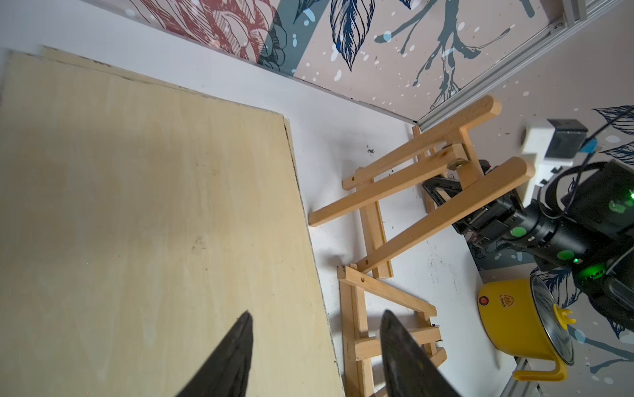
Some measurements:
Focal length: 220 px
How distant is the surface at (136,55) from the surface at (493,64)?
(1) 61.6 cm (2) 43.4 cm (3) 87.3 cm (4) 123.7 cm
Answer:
(3) 87.3 cm
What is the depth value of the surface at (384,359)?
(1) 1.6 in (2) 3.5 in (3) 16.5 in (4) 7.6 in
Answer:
(2) 3.5 in
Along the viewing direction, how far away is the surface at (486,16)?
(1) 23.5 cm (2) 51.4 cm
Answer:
(2) 51.4 cm
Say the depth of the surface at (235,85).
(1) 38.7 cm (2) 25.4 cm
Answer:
(1) 38.7 cm
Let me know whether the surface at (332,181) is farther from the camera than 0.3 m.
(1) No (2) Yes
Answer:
(2) Yes
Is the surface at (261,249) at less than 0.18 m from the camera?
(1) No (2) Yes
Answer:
(1) No
